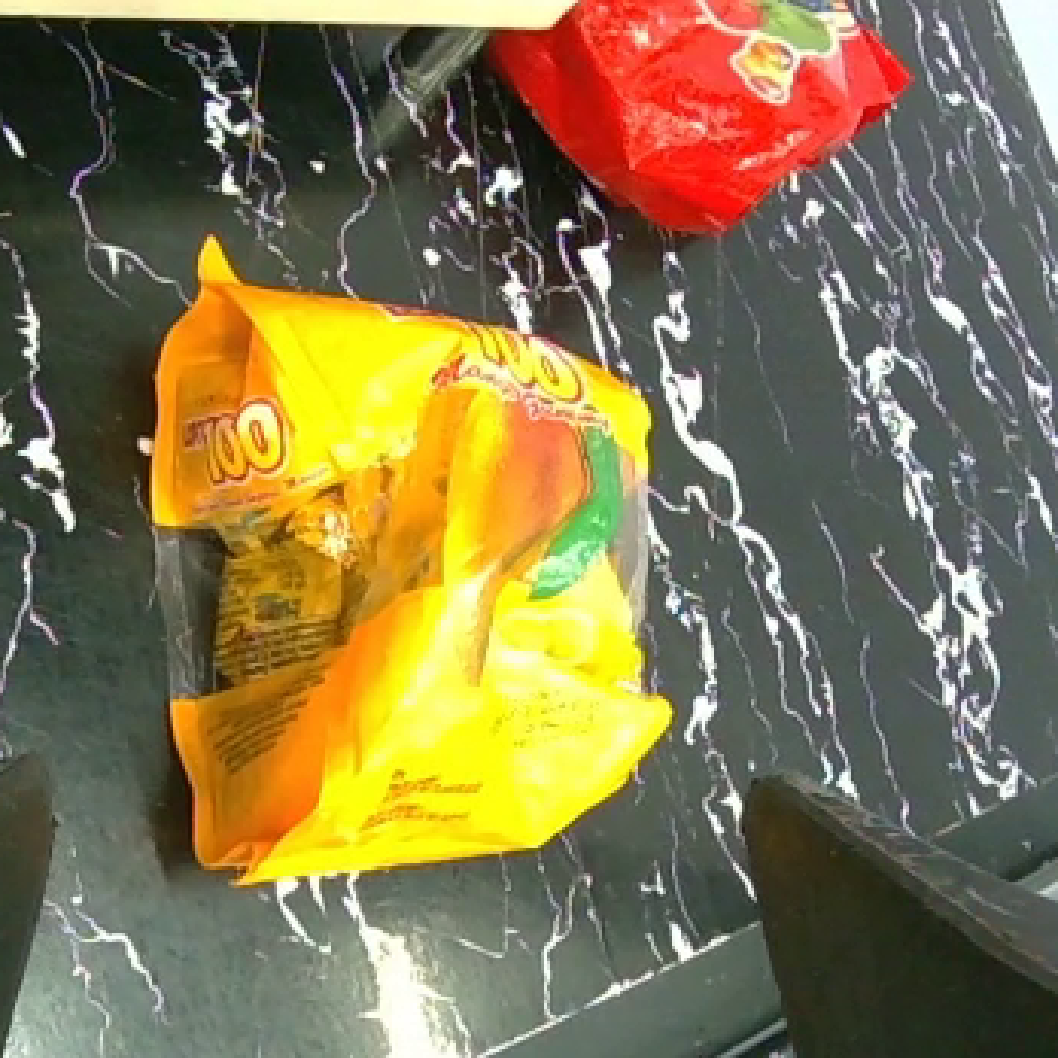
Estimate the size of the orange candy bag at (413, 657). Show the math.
Physical size ≈ 14.2 cm
Edges: (388, 308), (428, 863)
Apparent size = √((428 − 388)² + (863 − 308)²) = 556 px
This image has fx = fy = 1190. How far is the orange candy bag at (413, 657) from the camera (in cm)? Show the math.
Depth = focal length × physical size / apparent size = 1190 × 14.2 / 556 = 30.4 cm
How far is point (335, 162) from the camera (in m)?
0.399
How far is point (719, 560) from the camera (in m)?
0.457
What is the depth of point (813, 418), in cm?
51.3
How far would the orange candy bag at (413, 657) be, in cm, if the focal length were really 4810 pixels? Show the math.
Depth = focal length × physical size / apparent size = 4810 × 14.2 / 556 = 122.8 cm
